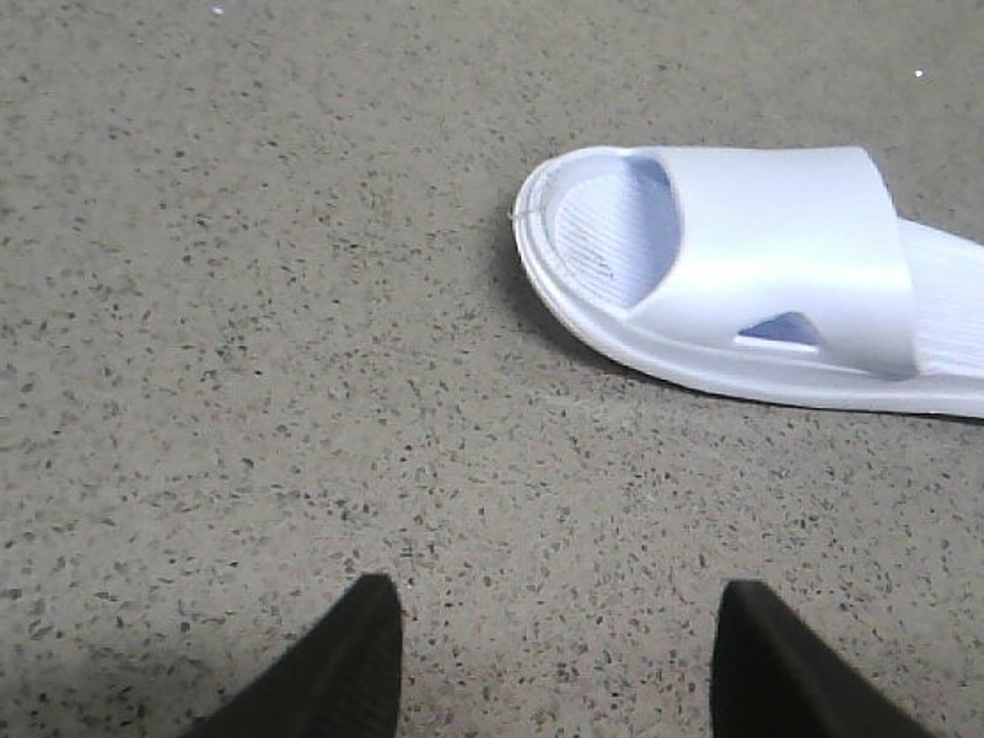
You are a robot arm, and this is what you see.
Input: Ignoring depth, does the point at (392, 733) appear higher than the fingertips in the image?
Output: No.
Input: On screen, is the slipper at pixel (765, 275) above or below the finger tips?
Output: In the picture, the slipper at pixel (765, 275) is above the finger tips.
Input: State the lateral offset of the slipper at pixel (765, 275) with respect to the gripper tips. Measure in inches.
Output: That's 2.5 in right.
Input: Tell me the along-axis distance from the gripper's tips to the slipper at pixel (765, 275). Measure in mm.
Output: 167 mm or so.
